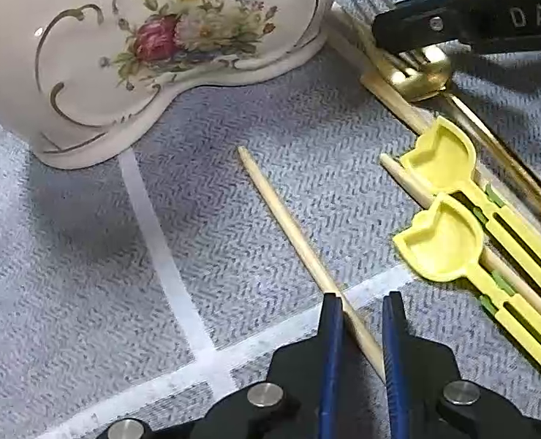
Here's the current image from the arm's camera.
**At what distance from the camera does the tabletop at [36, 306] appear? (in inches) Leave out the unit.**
6.0

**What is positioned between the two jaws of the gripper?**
A thin wooden stick lies between the gripper's two jaws.

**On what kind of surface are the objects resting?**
A grey-blue fabric with pale stripes

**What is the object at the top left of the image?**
A white ceramic piece with a floral design

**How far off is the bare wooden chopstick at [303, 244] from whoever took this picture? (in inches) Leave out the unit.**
5.8

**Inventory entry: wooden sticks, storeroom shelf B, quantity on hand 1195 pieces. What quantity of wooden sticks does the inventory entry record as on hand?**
1195 pieces

